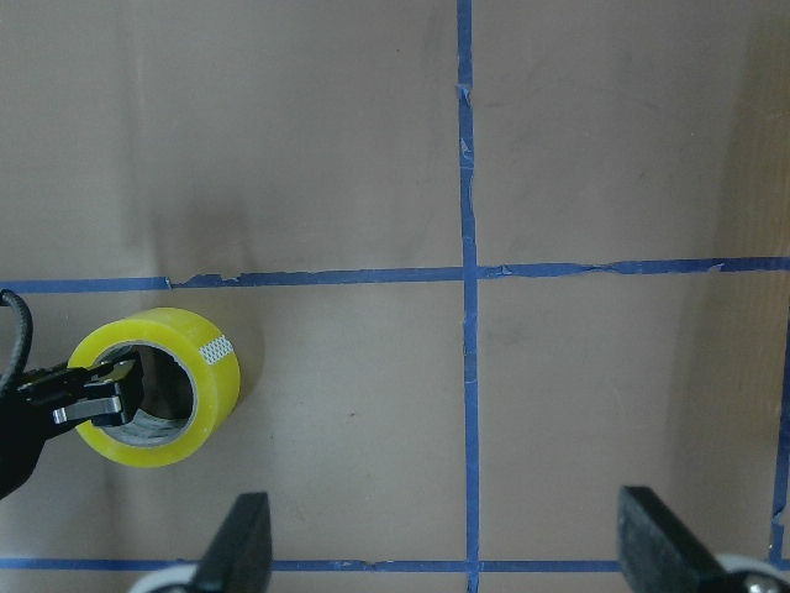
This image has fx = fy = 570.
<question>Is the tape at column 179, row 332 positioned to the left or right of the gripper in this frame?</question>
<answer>Left.</answer>
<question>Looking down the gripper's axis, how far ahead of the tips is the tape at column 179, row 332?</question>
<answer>24.1 cm.</answer>
